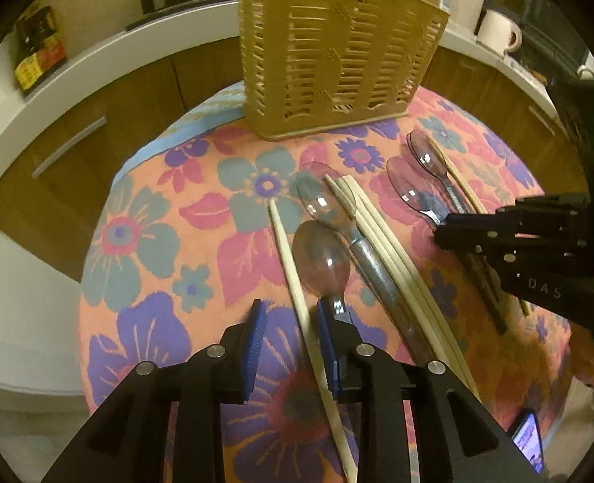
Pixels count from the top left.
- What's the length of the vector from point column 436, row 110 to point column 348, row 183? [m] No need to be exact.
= 0.23
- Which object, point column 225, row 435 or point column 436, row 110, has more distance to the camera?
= point column 436, row 110
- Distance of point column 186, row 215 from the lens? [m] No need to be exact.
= 0.15
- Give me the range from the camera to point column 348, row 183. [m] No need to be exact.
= 0.17
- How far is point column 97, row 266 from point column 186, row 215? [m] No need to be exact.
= 0.08
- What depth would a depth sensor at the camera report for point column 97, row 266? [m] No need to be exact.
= 0.13
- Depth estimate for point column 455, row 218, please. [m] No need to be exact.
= 0.15
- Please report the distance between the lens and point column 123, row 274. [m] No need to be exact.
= 0.13
